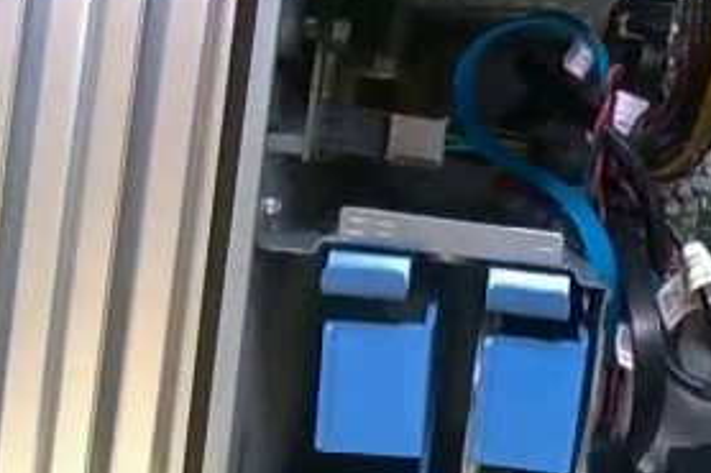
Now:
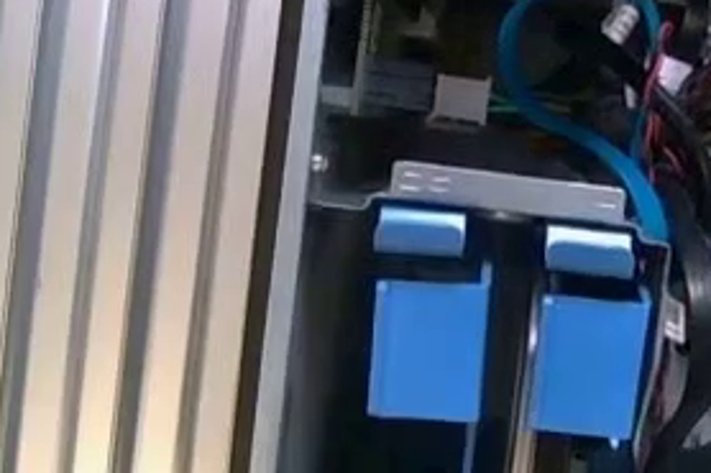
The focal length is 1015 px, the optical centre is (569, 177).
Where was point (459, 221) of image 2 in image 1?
[403, 264]
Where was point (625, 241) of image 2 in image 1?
[563, 284]
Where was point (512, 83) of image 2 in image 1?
[469, 121]
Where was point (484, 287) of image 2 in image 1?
[429, 328]
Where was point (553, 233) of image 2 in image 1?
[495, 276]
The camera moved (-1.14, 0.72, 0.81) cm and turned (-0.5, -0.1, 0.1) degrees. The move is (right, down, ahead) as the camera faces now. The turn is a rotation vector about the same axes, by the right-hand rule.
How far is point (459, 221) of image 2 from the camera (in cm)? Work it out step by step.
In image 1: (403, 264)
Lens distortion: small
Without the rotation = (403, 264) rotated by (0.5, 0.1, -0.1) degrees = (405, 255)
Parallax in x = 405 - 459 = -54 px
Pixels from centre = 405 - 569 = -164 px
Depth = (focal length · move right - pixels from centre · move ahead) / parallax = (1015 · (-1.14) - (-164) · 0.81) / (-54) = (-1157.1 - (-132.84)) / (-54) = -1024.26 / (-54) = 19.0 cm
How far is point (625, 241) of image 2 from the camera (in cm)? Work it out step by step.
In image 1: (563, 284)
Lens distortion: small
Without the rotation = (563, 284) rotated by (0.5, 0.1, -0.1) degrees = (565, 275)
Parallax in x = 565 - 625 = -60 px
Pixels from centre = 565 - 569 = -4 px
Depth = (focal length · move right - pixels from centre · move ahead) / parallax = (1015 · (-1.14) - (-4) · 0.81) / (-60) = (-1157.1 - (-3.24)) / (-60) = -1153.86 / (-60) = 19.2 cm
